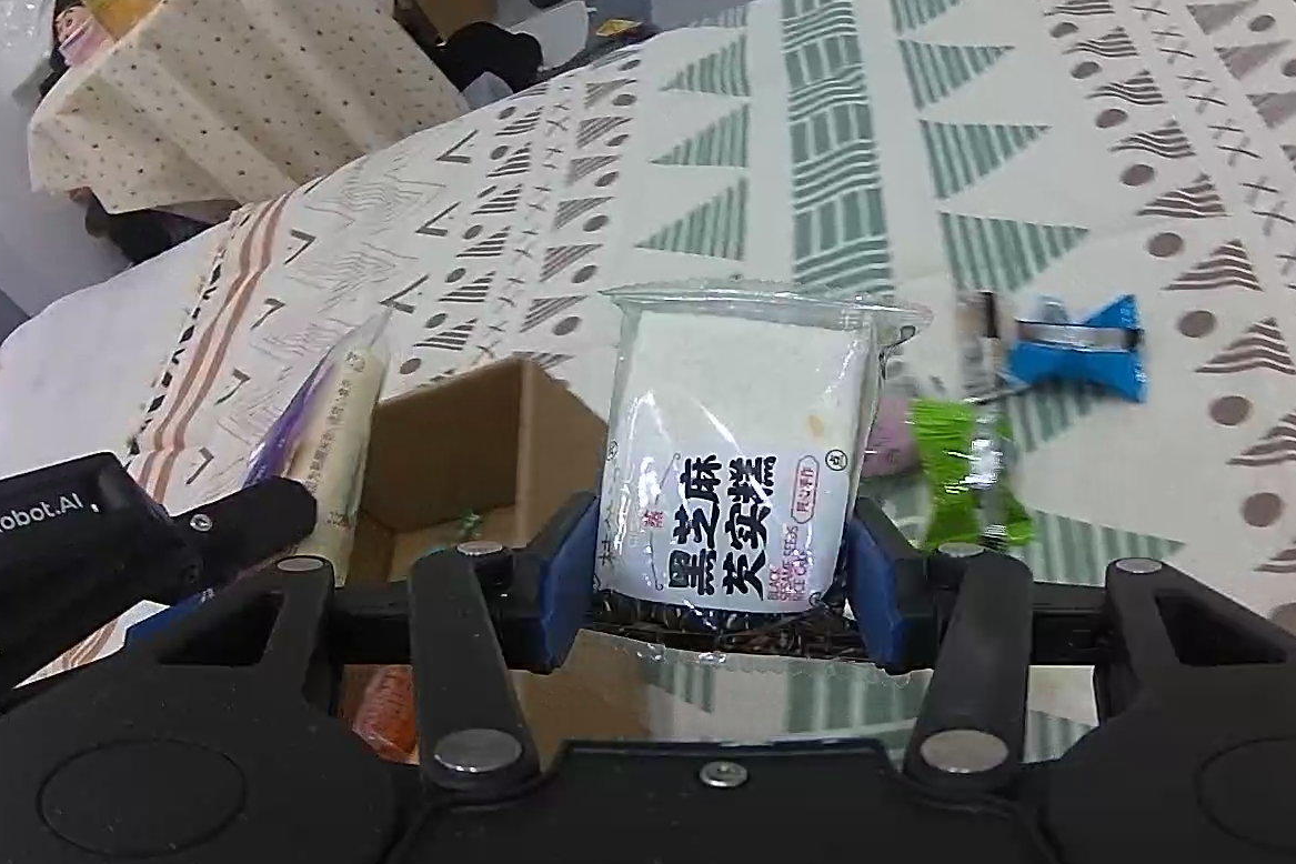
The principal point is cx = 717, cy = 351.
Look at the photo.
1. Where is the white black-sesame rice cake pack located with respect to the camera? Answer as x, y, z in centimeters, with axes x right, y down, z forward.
(0.3, 2.2, 12.0)
